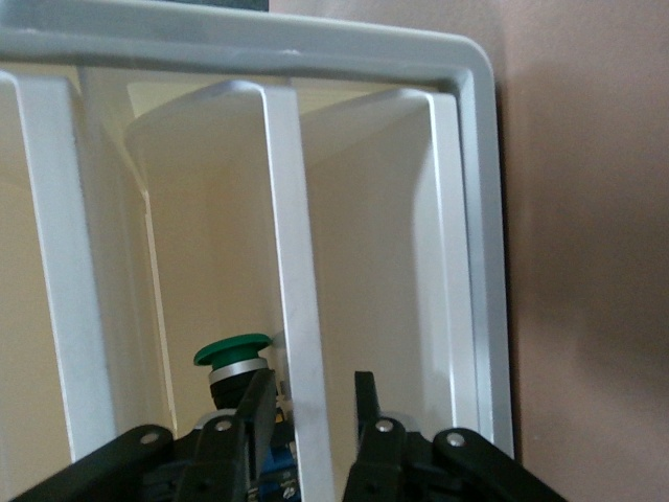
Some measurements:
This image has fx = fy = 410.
How far does the camera sit from the green-capped button at [231, 351]?
(A) 0.101 m
(B) 0.176 m
-> B
For the log: distance between the point at [44, 134] and the green-capped button at [231, 351]?
(A) 0.162 m
(B) 0.106 m
-> B
Find the depth of the point at [499, 17].
(A) 0.292 m
(B) 0.163 m
-> B
Please tell me the depth of the point at [44, 134] as seen from the camera.
(A) 0.110 m
(B) 0.025 m
(C) 0.052 m
-> A
Which one is closer up, the point at [60, 143] or the point at [203, 151]?
(A) the point at [203, 151]
(B) the point at [60, 143]
-> B
